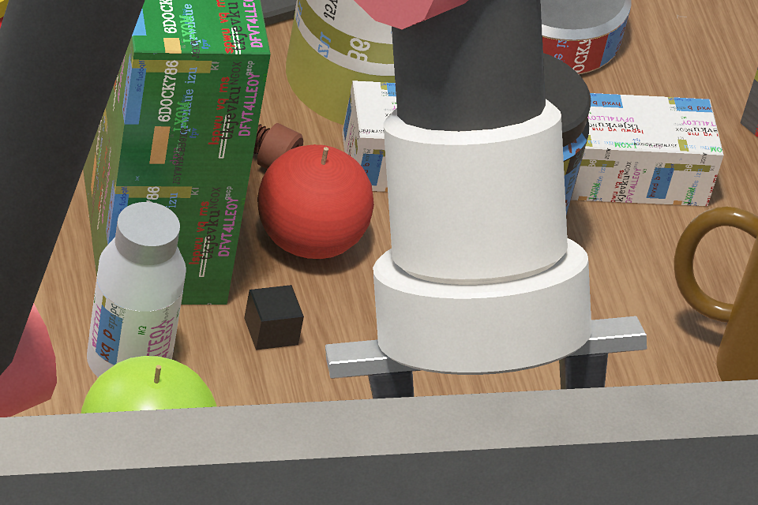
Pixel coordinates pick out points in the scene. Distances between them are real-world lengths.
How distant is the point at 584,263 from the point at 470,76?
8.0 centimetres

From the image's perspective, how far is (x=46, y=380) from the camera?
4.645 ft

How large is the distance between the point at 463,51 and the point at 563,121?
1.895ft

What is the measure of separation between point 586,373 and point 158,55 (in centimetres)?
47.6

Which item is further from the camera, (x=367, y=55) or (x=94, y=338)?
(x=367, y=55)

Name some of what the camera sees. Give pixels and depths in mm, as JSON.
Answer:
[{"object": "mug", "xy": [745, 304], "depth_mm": 1610}, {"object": "bottle", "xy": [137, 289], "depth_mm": 1532}]

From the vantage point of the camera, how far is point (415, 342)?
1.05m

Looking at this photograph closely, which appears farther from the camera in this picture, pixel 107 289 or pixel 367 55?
pixel 367 55

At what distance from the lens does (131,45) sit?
4.940ft

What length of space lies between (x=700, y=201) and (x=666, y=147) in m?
0.04

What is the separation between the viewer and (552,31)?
1.77 m

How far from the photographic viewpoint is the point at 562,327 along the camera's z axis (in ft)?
3.45

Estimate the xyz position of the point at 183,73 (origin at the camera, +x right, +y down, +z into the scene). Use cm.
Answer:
(-9.2, -8.5, 151.1)

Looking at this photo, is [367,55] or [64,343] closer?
[64,343]

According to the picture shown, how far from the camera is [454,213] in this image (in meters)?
1.04

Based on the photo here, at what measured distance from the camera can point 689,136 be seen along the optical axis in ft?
5.64

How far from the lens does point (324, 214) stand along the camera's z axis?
1626 millimetres

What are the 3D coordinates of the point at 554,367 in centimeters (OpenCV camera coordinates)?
(9.0, 5.9, 163.6)
